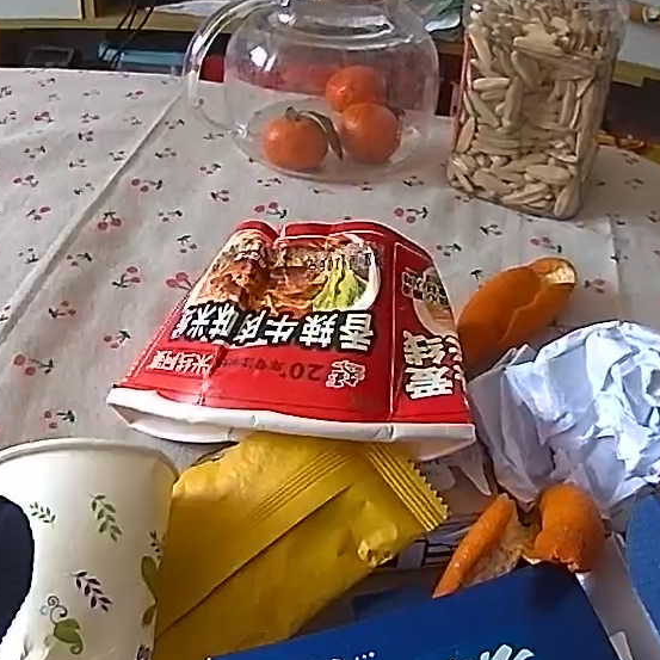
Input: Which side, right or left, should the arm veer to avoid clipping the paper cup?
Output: right
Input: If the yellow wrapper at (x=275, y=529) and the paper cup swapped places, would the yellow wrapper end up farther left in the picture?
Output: yes
